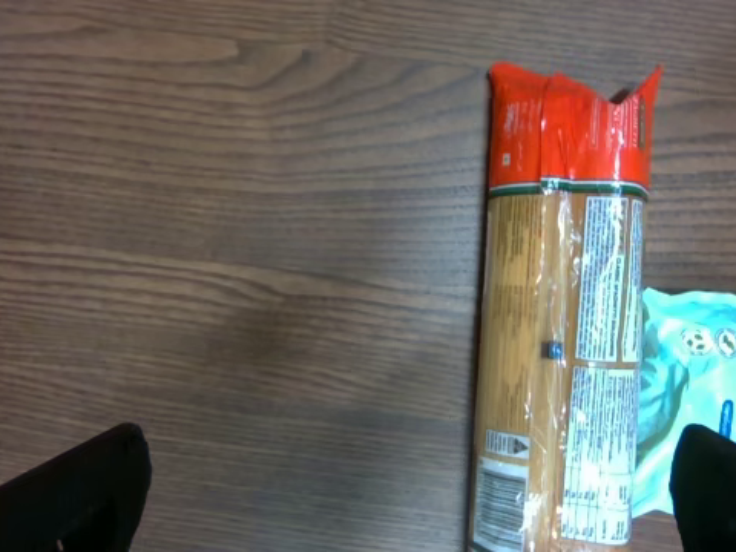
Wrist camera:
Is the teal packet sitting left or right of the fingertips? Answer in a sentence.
To line up with the teal packet, the gripper must shift right.
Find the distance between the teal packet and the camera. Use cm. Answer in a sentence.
The distance from the camera to the teal packet is 24.2 centimeters.
